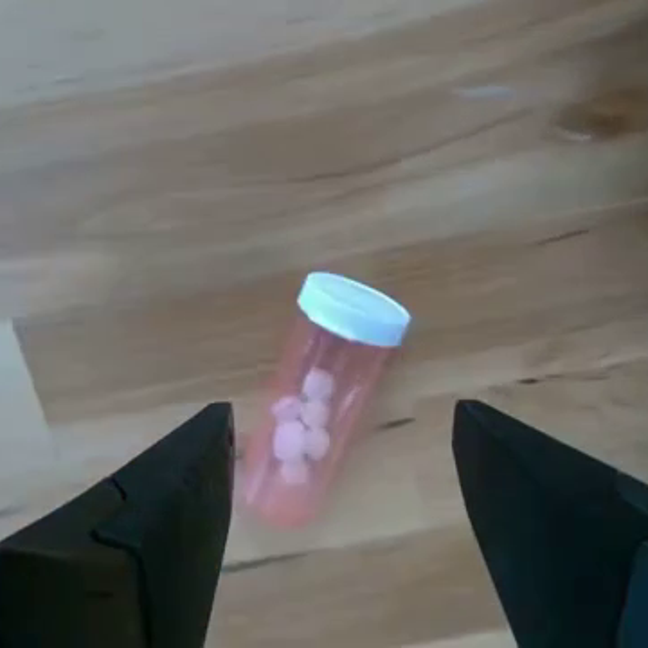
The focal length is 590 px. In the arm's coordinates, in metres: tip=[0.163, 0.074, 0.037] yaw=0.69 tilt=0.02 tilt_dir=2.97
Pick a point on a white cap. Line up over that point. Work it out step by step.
White cap: at (357, 306)
Spot straight below the gripper: (339, 331)
Gap right in the picture ≈ 0.005 m
Gap up in the picture ≈ 0.008 m
Picture right, in the arm's axes = (cos(yaw), sin(yaw)) = (cos(0.69), sin(0.69)) = (0.771, 0.637)
Picture up, in the arm's axes = (-sin(yaw), cos(yaw)) = (-0.637, 0.771)
Move = gap right × picture right + gap up × picture up = 0.005 × (0.771, 0.637) + 0.008 × (-0.637, 0.771) = (-0.001, 0.009) m
Goal = tip + move = (0.163, 0.074) + (-0.001, 0.009) = (0.162, 0.083) m
Distance to move = √((-0.001)² + 0.009²) = 0.009 m
Lined up before moving (within 0.02 m)? 0.009 < 0.02, so yes
